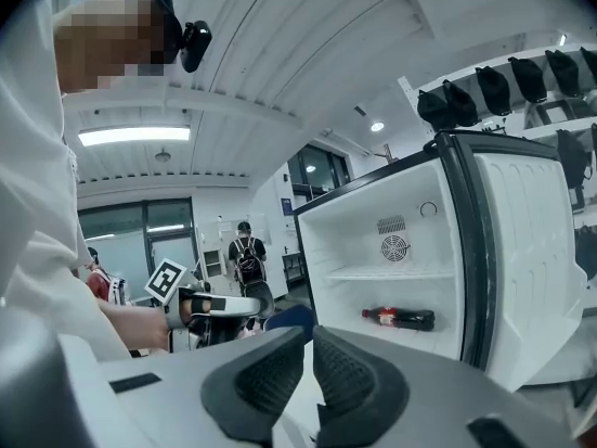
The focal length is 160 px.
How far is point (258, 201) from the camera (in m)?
3.455
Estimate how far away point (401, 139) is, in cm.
439.9
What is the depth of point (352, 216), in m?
0.512
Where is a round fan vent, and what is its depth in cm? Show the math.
Location: (394, 248)
Edges: (385, 257), (404, 238)
Apparent size = √((404 − 385)² + (257 − 238)²) = 27 px
Physical size ≈ 7.9 cm
Distance from the camera = focal length × physical size / apparent size = 160 × 7.9 / 27 = 46.8 cm
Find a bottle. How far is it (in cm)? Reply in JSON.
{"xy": [397, 318], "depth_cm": 43.8}
